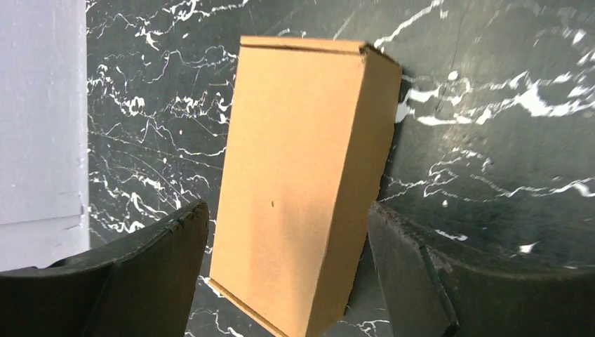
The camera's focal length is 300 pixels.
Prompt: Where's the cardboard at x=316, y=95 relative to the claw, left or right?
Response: Right

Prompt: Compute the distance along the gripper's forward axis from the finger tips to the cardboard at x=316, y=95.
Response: 5.6 centimeters

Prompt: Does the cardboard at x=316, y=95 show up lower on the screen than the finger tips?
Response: No

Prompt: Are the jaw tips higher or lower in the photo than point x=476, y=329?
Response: Higher

